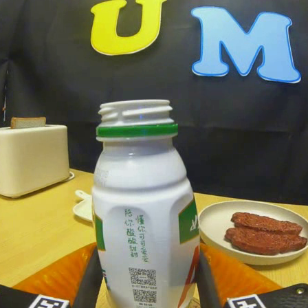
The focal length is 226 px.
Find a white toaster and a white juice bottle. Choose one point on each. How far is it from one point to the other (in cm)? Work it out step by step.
White toaster: pixel (24, 159), depth ~ 45.9 cm
White juice bottle: pixel (145, 224), depth ~ 8.7 cm
Offset across the image ~ 28.3 cm
Depth offset = 45.9 - 8.7 = 37.2 cm
Total distance = sqrt(offset across the image**2 + depth offset**2) = sqrt(28.3**2 + 37.2**2) = 46.7 cm
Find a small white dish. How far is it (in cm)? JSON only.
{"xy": [83, 207], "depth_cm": 41.0}
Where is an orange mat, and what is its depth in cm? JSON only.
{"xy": [55, 275], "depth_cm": 9.0}
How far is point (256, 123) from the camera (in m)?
0.580
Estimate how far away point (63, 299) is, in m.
0.066
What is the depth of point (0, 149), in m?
0.428
